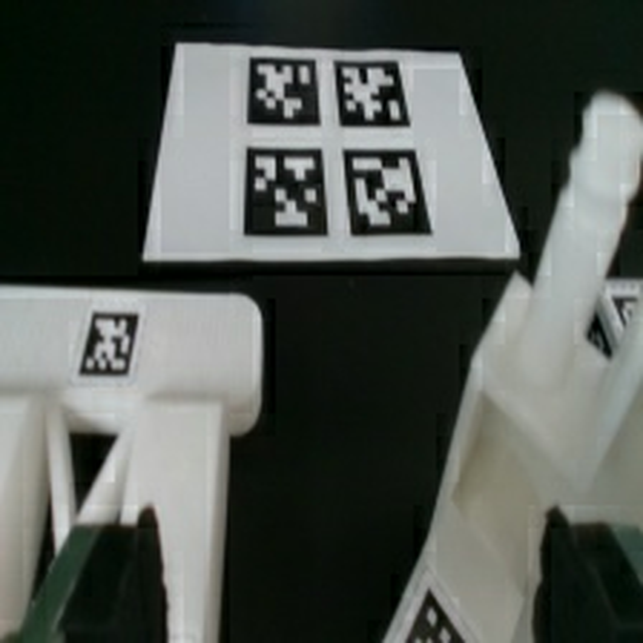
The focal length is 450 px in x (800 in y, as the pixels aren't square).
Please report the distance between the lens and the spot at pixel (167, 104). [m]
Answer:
0.300m
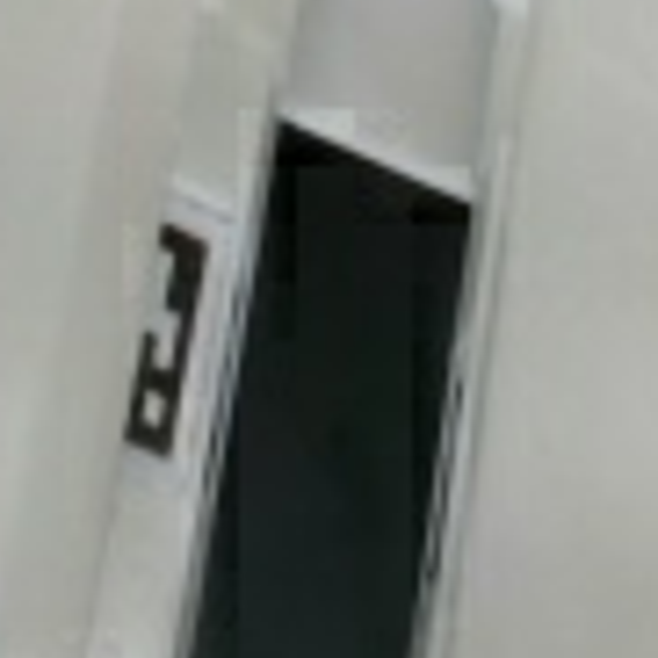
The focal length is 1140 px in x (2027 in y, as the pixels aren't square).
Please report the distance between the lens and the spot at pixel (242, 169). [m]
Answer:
0.189m
